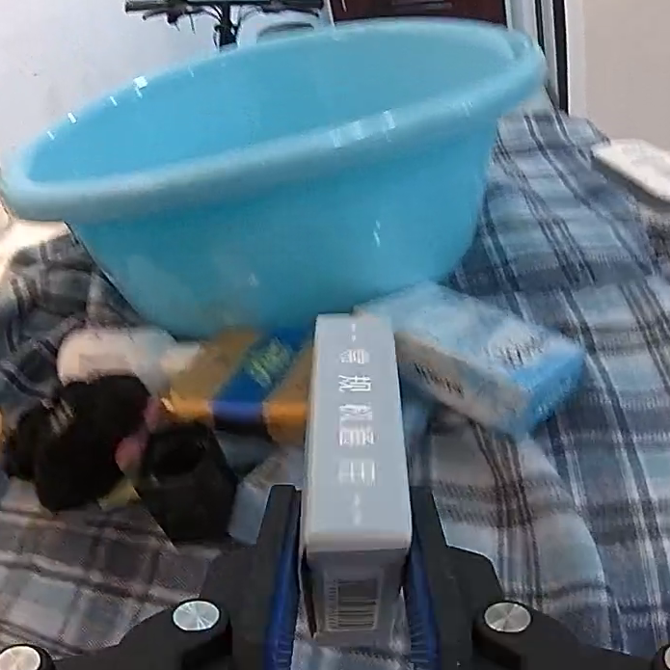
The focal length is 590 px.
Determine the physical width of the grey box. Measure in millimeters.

19 mm

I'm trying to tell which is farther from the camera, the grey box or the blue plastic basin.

the blue plastic basin

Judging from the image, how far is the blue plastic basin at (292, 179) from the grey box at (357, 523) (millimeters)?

126 mm

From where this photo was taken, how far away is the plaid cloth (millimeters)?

196 mm

